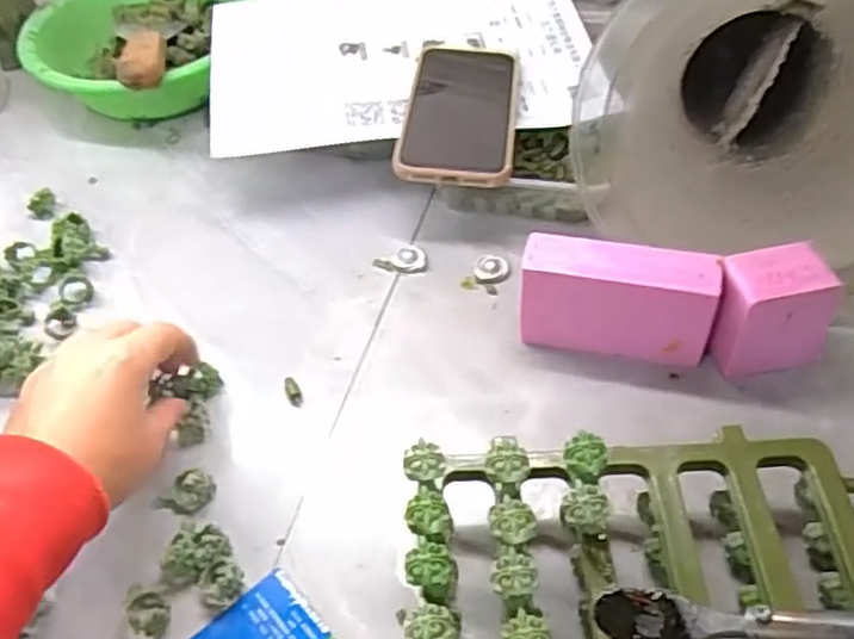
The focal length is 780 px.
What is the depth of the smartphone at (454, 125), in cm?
56.6
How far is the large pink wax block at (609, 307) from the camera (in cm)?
45.4
